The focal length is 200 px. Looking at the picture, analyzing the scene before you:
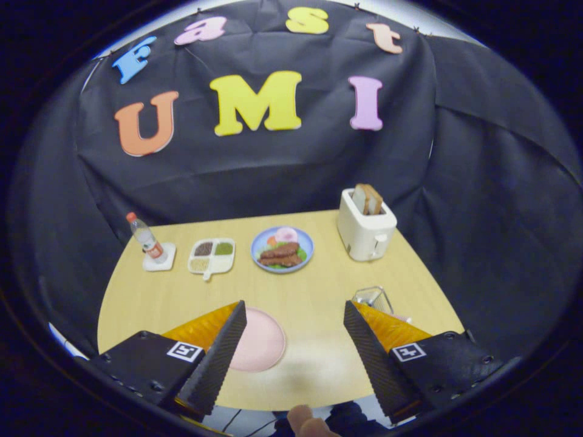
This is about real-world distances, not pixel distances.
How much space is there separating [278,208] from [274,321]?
0.629m

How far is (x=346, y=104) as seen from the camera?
65.8cm

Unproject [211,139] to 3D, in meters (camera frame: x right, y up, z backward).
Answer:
(-0.322, 0.360, -0.669)

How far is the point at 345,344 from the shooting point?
1.158ft

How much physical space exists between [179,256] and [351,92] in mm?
993

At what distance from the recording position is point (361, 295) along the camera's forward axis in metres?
0.476

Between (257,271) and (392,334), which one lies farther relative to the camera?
(257,271)

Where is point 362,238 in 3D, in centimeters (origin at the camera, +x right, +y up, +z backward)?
(19.8, -6.3, -52.3)

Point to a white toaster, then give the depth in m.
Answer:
[365, 230], 0.507 m

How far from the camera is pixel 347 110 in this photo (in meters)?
0.677

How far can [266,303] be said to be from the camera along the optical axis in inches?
18.45

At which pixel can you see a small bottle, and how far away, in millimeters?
[144, 238], 465 millimeters

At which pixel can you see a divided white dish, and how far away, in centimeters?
[211, 255], 59.2 centimeters

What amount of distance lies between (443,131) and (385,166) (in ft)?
1.344

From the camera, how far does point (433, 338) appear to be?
55 mm

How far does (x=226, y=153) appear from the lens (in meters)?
0.724

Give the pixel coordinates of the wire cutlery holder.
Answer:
(372, 298)

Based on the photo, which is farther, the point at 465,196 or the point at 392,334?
the point at 465,196

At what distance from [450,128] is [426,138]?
0.549 ft

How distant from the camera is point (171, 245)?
0.618 meters

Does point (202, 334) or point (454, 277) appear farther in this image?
point (454, 277)

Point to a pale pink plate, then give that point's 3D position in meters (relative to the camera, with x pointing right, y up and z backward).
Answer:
(263, 343), at (-0.070, -0.328, -0.359)
